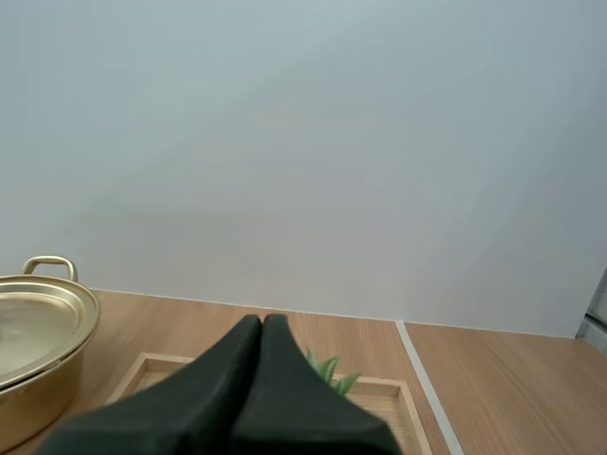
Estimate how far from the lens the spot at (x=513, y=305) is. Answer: 50.2 cm
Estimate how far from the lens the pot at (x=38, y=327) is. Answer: 29.5 cm
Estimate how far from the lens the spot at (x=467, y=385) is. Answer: 39.9 cm
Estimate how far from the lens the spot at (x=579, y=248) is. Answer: 46.9 cm
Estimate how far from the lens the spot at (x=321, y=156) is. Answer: 42.9 cm
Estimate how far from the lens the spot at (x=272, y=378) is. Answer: 7.3 cm
